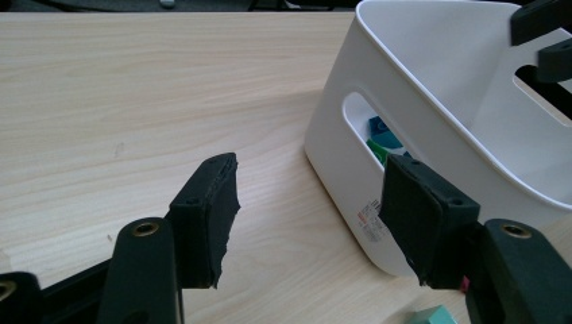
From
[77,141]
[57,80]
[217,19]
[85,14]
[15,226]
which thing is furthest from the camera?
[217,19]

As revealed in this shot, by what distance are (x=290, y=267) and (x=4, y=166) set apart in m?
0.233

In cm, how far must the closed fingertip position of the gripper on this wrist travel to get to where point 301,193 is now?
16.5

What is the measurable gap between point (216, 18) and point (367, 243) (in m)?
0.362

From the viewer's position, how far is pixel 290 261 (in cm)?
23.6

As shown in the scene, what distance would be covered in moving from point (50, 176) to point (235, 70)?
21.6 centimetres

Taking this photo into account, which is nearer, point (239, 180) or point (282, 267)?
point (282, 267)

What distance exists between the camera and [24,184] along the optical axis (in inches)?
8.61

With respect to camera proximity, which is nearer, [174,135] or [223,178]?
[223,178]

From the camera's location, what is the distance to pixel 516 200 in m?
0.135

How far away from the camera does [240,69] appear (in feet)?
1.185

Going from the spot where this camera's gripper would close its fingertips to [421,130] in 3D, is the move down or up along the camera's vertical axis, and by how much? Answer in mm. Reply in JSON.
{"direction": "up", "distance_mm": 25}

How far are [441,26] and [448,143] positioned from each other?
184 mm

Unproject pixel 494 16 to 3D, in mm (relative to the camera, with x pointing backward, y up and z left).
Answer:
(-302, 151, -217)

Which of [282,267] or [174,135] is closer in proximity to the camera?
[282,267]

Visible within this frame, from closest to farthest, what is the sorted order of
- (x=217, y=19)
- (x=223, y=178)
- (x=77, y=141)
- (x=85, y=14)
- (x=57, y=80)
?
1. (x=223, y=178)
2. (x=77, y=141)
3. (x=57, y=80)
4. (x=85, y=14)
5. (x=217, y=19)

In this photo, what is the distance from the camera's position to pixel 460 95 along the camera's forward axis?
0.368 metres

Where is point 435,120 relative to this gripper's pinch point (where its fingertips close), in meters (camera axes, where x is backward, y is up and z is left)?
(-0.043, 0.030, -0.070)

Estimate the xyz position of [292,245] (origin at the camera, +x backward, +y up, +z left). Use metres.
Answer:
(-0.244, -0.069, -0.005)

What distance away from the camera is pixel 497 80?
13.52 inches

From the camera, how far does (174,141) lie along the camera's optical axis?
0.275 meters

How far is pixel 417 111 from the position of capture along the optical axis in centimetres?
16.4

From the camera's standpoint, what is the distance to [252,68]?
36.9cm

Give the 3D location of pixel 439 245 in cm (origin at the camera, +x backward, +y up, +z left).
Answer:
(-6.8, -1.9, -3.6)

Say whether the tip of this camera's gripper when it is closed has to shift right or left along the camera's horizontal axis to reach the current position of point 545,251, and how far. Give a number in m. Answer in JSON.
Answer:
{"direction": "right", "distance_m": 0.042}

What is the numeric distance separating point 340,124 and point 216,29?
26.7cm

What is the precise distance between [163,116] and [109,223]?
11.6 cm
